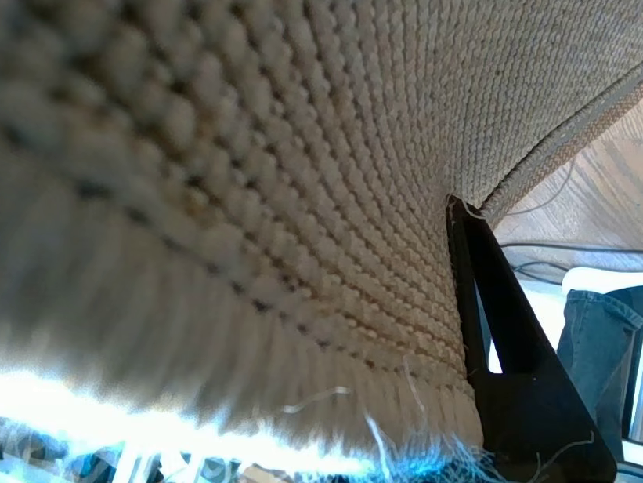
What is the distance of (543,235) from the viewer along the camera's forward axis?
0.864 meters

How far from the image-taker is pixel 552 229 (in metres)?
0.823

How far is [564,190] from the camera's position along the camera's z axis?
0.650m

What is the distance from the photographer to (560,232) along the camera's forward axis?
0.821 metres
